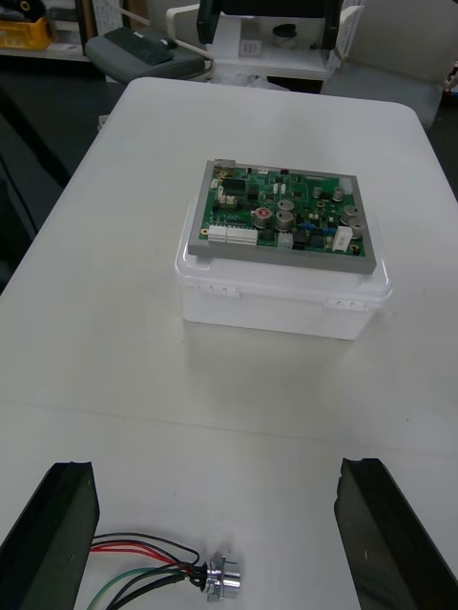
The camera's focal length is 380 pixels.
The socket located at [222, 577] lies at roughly 316 mm from the camera.
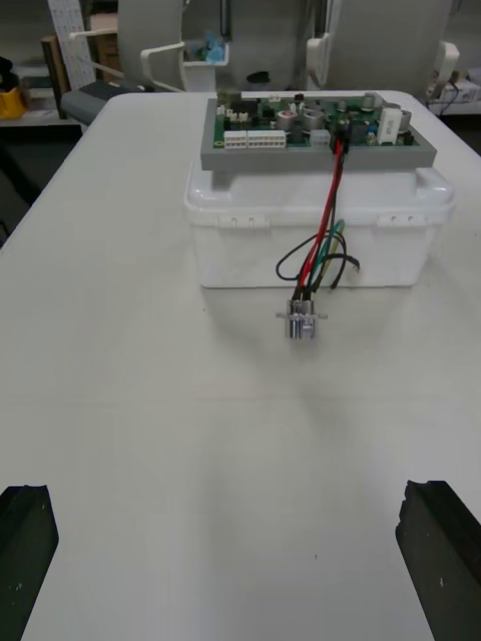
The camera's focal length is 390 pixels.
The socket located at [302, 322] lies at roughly 328 mm from the camera.
